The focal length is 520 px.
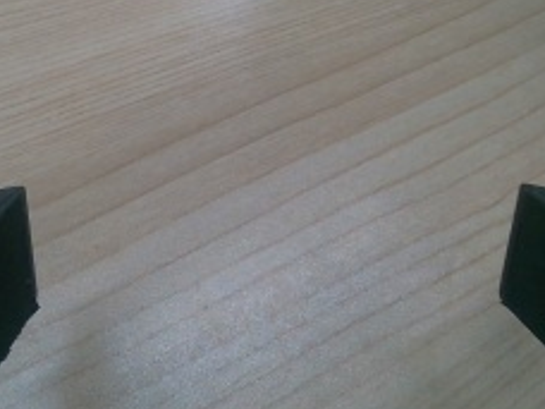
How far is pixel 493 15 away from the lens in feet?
0.573

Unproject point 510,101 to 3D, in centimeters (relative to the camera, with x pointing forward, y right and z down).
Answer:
(15.8, 6.8, -3.0)

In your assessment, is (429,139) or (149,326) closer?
(149,326)

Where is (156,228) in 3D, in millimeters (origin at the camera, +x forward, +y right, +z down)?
(128, -29, 6)

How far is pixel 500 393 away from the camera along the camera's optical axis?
4.67 inches

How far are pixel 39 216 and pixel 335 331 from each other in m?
0.078

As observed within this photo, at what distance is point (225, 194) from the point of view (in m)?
0.134

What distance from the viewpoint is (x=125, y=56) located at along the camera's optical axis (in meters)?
0.153

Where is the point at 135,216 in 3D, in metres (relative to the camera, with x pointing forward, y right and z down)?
(0.129, -0.035, 0.003)

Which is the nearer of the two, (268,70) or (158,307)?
(158,307)

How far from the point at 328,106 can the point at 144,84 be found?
5.4cm

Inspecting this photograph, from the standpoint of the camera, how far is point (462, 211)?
0.456 feet

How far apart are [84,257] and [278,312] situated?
48mm

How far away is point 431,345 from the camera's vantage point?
4.80 inches

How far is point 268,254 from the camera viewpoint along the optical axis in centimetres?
12.8

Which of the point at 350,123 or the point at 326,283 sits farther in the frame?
the point at 350,123

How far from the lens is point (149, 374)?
4.41 inches

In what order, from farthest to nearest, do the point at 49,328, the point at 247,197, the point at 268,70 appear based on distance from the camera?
the point at 268,70 > the point at 247,197 > the point at 49,328

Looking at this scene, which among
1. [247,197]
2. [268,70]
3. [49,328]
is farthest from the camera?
[268,70]

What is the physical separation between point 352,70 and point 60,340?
110mm

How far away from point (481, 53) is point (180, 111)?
0.095 m

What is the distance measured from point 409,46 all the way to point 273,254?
0.083m

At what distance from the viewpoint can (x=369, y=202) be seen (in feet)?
0.451
